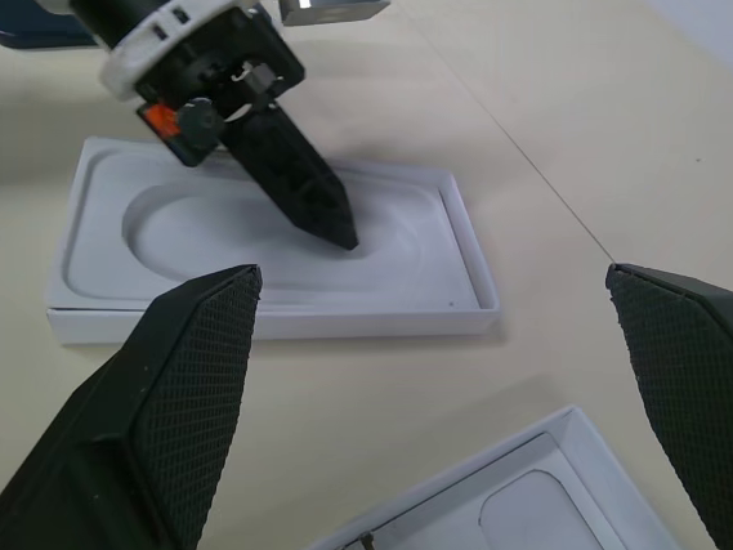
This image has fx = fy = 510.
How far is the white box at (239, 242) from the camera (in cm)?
22.6
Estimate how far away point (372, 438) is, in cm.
19.1
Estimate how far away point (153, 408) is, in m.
0.060
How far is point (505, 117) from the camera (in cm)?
36.8
